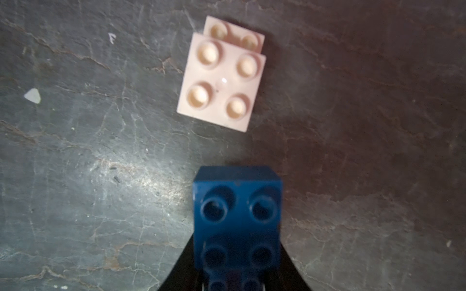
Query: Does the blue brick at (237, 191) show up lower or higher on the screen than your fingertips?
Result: higher
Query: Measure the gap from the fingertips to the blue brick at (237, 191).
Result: 2.0 in
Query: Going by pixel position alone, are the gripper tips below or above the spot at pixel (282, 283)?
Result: above
